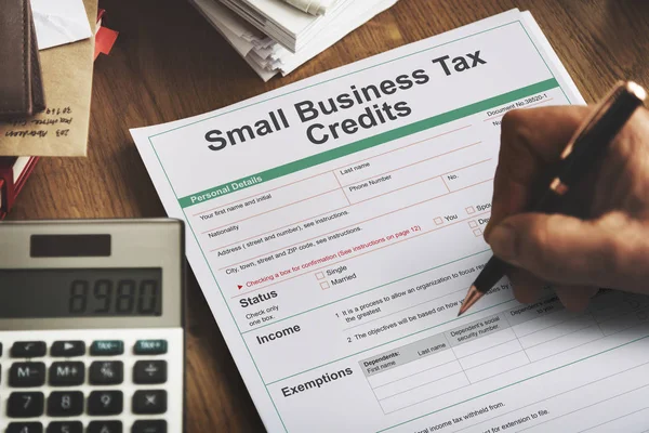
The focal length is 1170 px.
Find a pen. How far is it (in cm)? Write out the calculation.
Pixel: (570, 168)
Edge pixels: (458, 315), (635, 83)
Size in pixels = √((635 − 458)² + (315 − 83)²) = 292 px
Real size ≈ 12.5 cm
Distance = focal length × real size / size in pixels = 1170 × 12.5 / 292 = 50.1 cm
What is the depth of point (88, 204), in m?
0.594
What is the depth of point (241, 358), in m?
0.561
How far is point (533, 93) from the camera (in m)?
0.624
